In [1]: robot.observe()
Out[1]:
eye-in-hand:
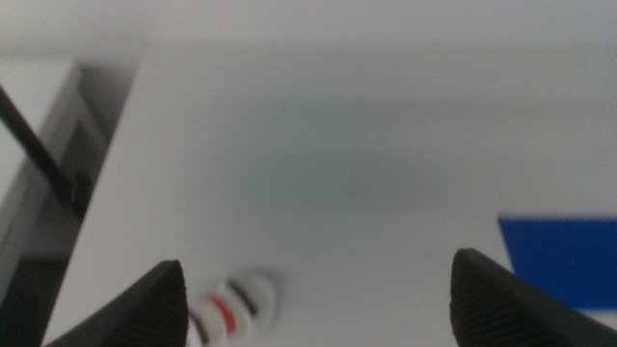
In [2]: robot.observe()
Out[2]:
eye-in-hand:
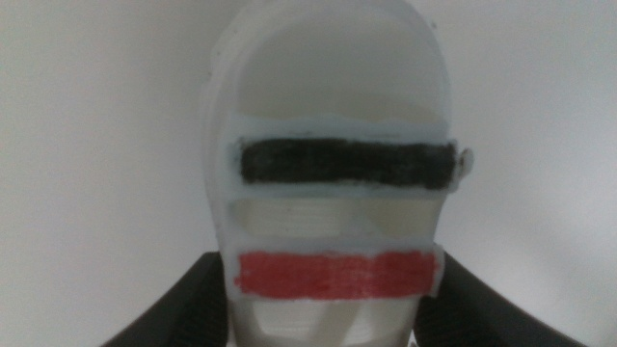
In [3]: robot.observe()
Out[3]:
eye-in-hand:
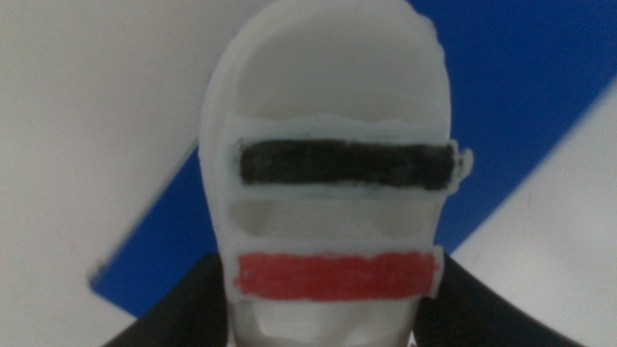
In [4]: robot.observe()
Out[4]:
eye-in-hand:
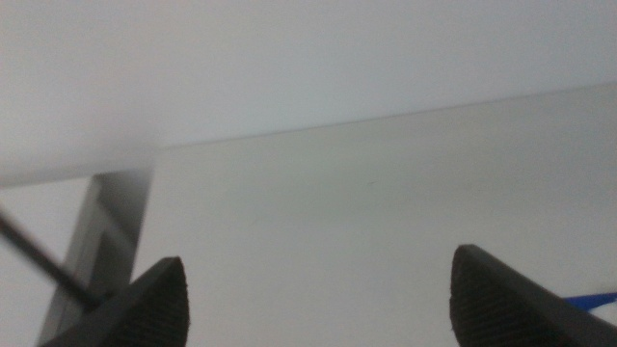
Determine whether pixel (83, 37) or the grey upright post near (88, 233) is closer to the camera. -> Pixel (83, 37).
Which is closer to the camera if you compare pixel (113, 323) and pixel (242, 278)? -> Pixel (113, 323).
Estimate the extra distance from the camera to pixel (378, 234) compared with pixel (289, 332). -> 6.9 cm.
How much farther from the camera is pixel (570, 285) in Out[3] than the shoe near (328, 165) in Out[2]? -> 10.5 cm.
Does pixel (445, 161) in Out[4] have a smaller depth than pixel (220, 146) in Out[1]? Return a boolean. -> False
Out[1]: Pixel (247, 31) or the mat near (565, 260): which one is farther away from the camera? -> Pixel (247, 31).
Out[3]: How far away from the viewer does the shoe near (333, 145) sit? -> 8.9 cm.
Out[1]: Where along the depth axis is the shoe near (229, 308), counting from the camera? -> 34.7 cm.
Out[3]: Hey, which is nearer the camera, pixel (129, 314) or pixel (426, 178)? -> Pixel (426, 178).
